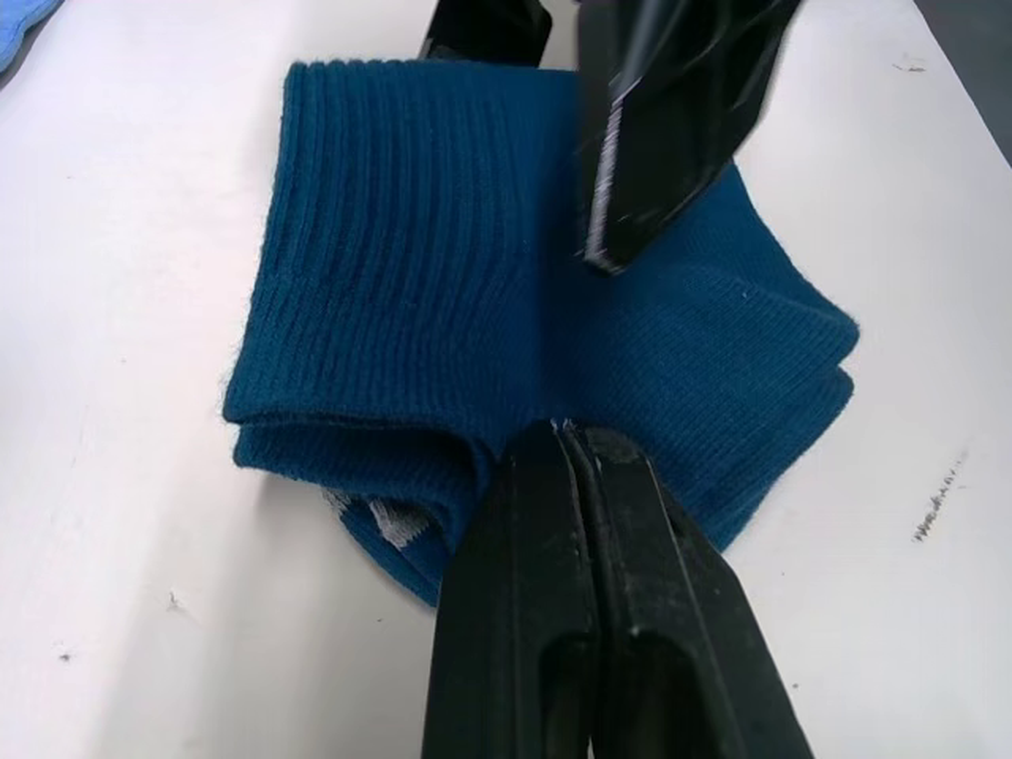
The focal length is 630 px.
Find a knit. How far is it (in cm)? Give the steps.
Position in the image: (430, 317)
Opposite edges: (254, 291), (844, 403)
Apparent span = sqrt((844 - 254)^2 + (403 - 291)^2) = 601 px
True span ≈ 8.7 cm
Depth = focal length * true span / apparent span = 630 * 8.7 / 601 = 9.1 cm
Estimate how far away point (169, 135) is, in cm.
16.5
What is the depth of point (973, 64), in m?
0.164
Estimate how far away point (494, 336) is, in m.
0.100
